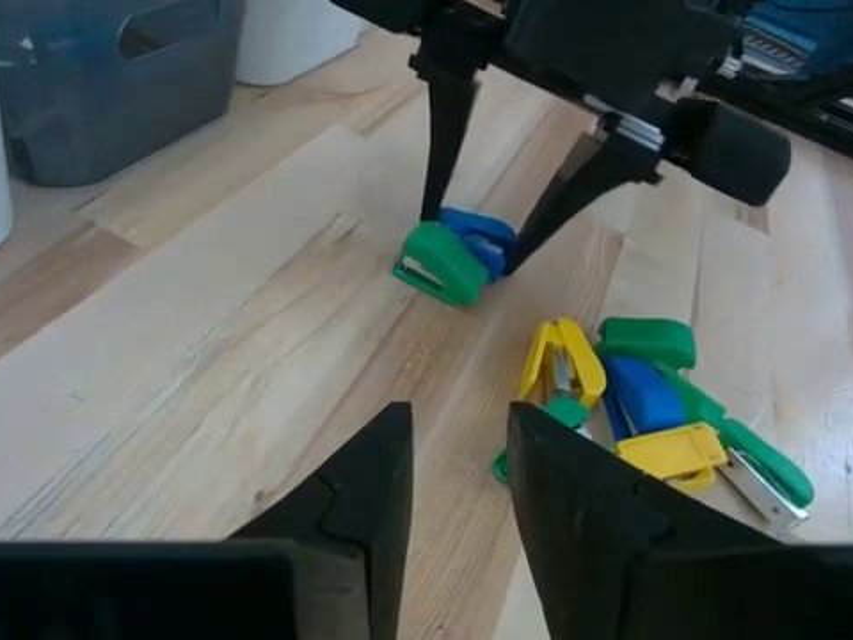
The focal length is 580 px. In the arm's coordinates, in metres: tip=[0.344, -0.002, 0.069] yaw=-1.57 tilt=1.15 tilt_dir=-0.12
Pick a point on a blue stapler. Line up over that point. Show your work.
Blue stapler: pixel (477, 235)
Going straight down, the gripper lands at: (375, 585)
Error right in the picture ≈ 0.036 m
Error up in the picture ≈ 0.151 m
Picture right, in the arm's axes = (cos(yaw), sin(yaw)) = (cos(-1.57), sin(-1.57)) = (0.001, -1.000)
Picture up, in the arm's axes = (-sin(yaw), cos(yaw)) = (1.000, 0.001)
Move = error right × picture right + error up × picture up = 0.036 × (0.001, -1.000) + 0.151 × (1.000, 0.001) = (0.151, -0.036) m
Target = tip + move = (0.344, -0.002) + (0.151, -0.036) = (0.495, -0.038) m
Distance to move = √(0.151² + (-0.036)²) = 0.155 m
Already lined up (within 0.02 m)? 0.155 ≥ 0.02, so no
